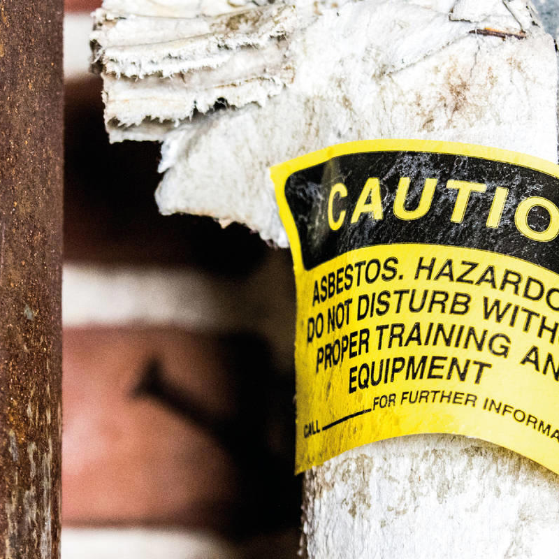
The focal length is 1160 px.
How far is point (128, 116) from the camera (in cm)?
29.7
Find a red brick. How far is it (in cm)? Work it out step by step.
Position in the image: (177, 439)
Edge pixels: (63, 394), (292, 471)
Size in the image = √((292 − 63)² + (471 − 394)²) = 242 px
True size ≈ 8.0 cm
Distance = focal length × true size / size in the image = 1160 × 8.0 / 242 = 38.3 cm
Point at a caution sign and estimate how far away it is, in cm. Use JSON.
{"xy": [473, 306], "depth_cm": 26.3}
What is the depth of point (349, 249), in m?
0.28
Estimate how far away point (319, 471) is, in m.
0.28
